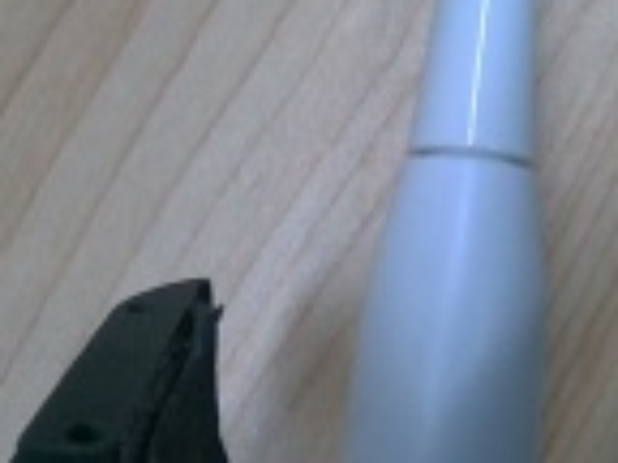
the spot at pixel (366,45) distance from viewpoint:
13.5 cm.
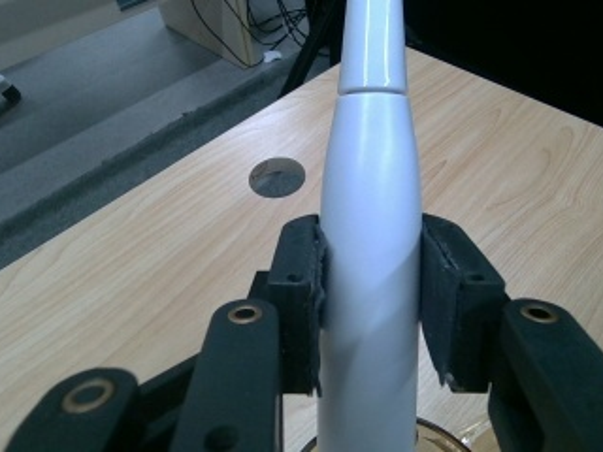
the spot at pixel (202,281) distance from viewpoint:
30.0 cm.
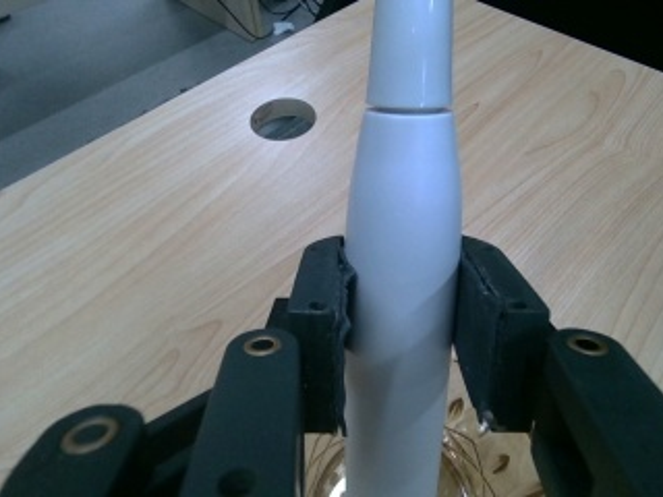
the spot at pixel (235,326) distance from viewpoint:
24.0 cm.
